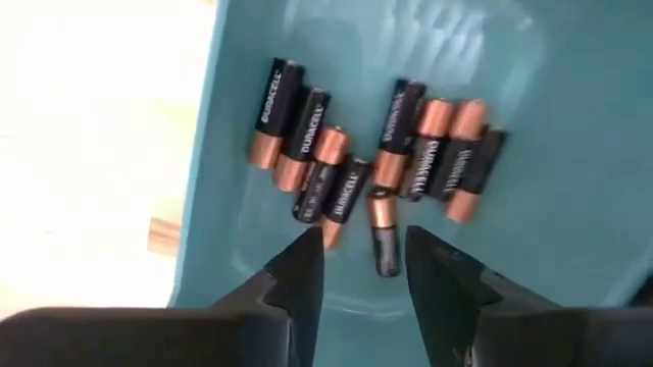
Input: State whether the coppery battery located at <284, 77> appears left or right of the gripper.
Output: left
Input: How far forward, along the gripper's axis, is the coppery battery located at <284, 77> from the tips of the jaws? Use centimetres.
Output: 5.2
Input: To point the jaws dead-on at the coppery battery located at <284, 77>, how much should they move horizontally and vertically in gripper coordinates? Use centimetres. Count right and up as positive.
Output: -3.0, 5.0
